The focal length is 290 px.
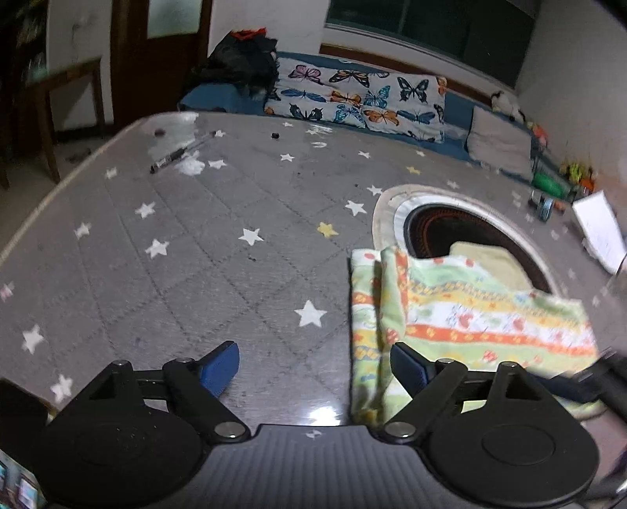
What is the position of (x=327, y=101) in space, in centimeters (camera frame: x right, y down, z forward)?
(7.4, -103.6, 152.3)

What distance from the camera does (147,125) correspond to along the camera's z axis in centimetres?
43.7

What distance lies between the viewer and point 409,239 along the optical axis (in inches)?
12.46

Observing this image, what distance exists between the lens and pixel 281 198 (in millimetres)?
319

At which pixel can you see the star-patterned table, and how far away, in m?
[196,243], 0.250 m

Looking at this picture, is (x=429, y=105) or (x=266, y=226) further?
(x=429, y=105)

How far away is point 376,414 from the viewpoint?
0.16m

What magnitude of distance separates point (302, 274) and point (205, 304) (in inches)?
3.29

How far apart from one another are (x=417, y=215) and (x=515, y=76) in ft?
10.79

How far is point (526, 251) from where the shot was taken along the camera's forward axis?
355 millimetres

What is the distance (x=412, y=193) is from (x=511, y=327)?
24.2 cm

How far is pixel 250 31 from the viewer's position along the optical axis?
1287 mm

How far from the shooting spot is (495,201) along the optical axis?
447mm

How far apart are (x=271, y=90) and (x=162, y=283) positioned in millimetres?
1723

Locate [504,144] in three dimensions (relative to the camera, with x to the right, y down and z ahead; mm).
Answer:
(1425, -985, 1685)

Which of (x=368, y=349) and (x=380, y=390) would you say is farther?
(x=368, y=349)

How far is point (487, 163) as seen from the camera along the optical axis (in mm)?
1705

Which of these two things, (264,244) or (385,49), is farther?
(385,49)

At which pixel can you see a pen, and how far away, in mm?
(180,153), 359 mm
